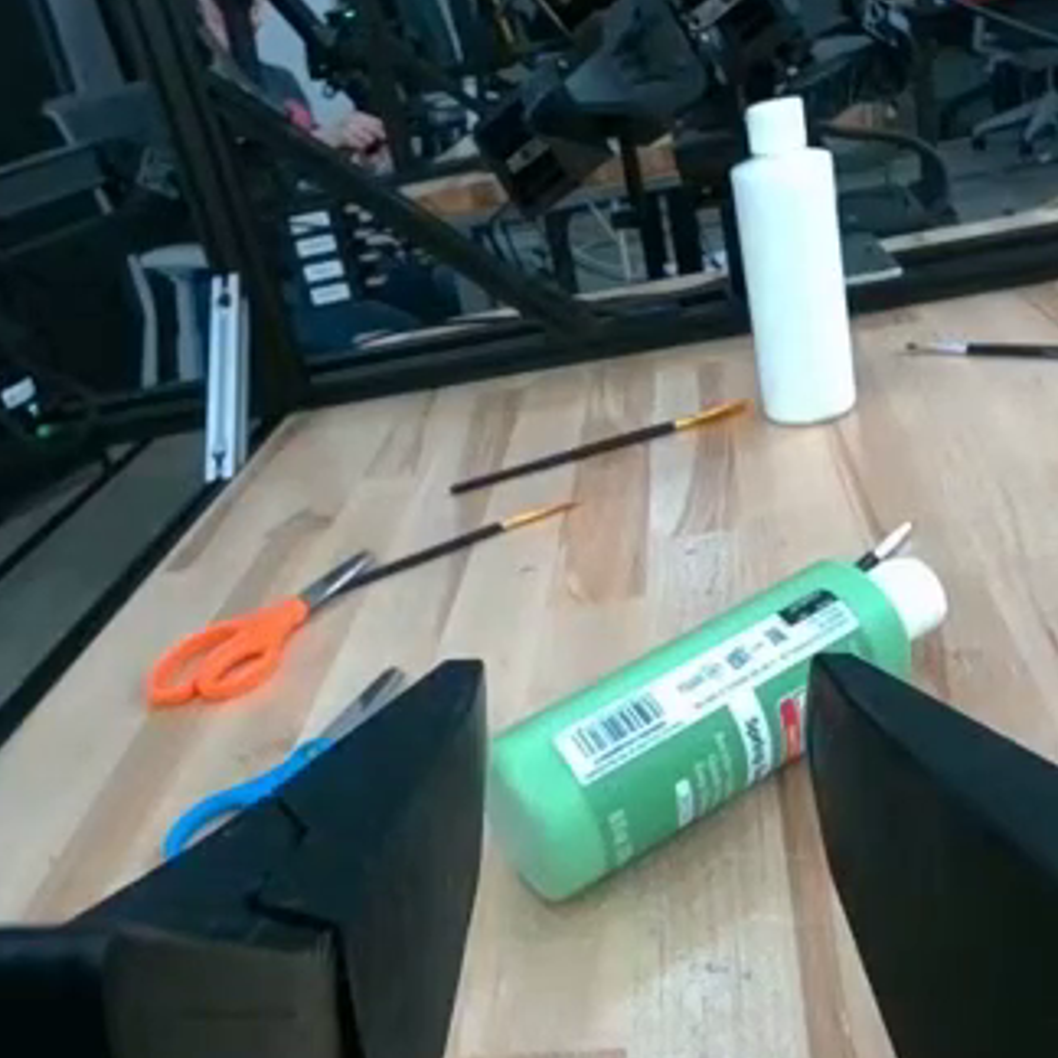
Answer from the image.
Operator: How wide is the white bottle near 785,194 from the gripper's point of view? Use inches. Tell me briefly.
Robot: Best guess: 1.9 inches.
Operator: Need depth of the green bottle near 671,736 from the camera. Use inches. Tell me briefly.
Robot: 11.8 inches.
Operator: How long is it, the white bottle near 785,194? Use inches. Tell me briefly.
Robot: My estimate is 6.4 inches.
